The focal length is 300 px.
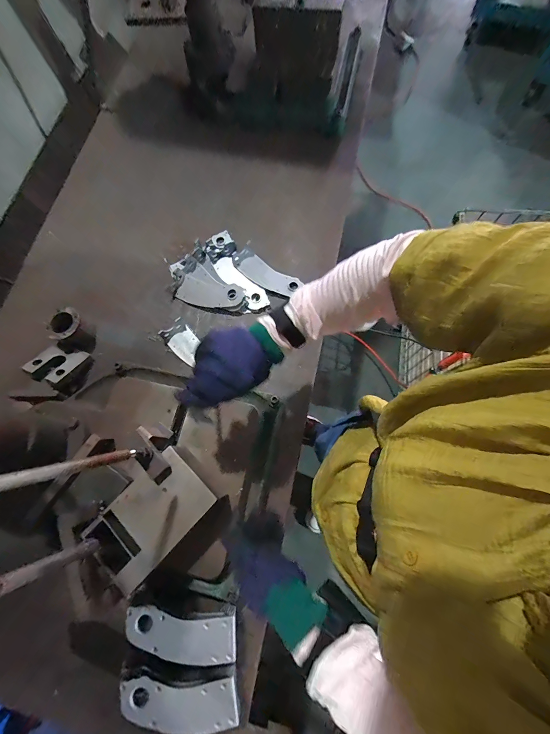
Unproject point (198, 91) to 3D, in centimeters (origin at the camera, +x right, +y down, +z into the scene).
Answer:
(-22.7, -81.5, 89.6)

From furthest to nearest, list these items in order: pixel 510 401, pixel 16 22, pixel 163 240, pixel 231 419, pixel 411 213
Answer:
pixel 411 213 → pixel 16 22 → pixel 163 240 → pixel 231 419 → pixel 510 401

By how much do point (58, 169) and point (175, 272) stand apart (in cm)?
90.9

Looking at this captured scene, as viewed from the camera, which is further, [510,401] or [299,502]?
[299,502]

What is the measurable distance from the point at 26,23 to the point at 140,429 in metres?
1.483

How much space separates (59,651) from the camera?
532mm

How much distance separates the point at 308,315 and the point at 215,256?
42.4 cm

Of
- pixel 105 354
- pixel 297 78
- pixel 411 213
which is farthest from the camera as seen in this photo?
pixel 411 213

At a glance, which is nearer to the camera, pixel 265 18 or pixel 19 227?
pixel 265 18

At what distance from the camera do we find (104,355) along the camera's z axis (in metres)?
0.695

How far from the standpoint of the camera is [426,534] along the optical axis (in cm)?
22.2

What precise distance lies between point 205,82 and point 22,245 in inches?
30.97

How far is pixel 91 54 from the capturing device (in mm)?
1177

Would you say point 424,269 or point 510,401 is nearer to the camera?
point 510,401

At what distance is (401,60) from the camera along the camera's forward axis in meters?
1.718

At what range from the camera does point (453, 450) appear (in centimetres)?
22.5

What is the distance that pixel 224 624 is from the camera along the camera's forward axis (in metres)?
0.488

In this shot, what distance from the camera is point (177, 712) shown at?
45.4cm

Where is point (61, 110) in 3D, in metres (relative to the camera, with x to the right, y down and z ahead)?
(-0.826, -0.990, 1.173)

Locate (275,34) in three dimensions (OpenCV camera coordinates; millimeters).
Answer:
(2, -877, 801)

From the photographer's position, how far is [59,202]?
2.781ft

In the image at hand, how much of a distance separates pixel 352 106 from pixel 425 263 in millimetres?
833

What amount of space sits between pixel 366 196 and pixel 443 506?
1.732 metres
